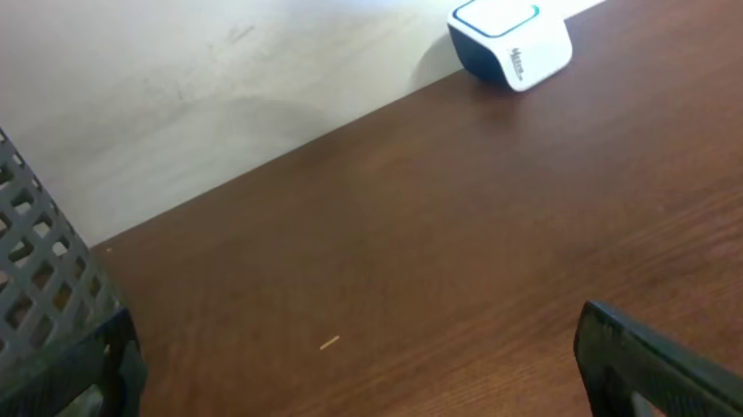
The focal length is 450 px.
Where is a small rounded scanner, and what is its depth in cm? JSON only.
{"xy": [509, 37], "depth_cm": 47.4}
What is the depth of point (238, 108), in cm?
57.6
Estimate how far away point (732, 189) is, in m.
0.284
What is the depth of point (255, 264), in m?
0.431
